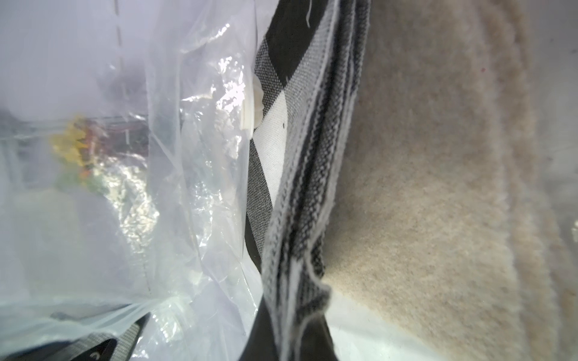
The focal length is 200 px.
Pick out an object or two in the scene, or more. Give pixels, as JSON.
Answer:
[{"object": "cream fleecy cloth", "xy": [422, 187]}]

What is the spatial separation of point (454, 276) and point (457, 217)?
0.025 metres

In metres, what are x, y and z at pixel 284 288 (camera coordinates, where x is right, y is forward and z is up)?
(0.000, 0.071, -0.036)

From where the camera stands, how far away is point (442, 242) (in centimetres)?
9.1

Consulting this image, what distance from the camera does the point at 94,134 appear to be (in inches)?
16.16

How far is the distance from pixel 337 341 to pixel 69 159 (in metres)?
0.574

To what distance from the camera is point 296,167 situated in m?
0.086

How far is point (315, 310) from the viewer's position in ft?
0.229

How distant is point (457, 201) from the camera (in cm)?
8.7

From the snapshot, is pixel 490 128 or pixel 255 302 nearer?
pixel 490 128

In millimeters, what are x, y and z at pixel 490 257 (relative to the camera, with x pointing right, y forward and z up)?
(83, 82, -30)

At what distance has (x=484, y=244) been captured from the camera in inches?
3.26

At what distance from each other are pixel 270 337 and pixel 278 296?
0.035ft

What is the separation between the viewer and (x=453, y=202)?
88 mm

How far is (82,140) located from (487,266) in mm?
600

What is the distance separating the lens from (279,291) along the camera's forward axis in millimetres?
70
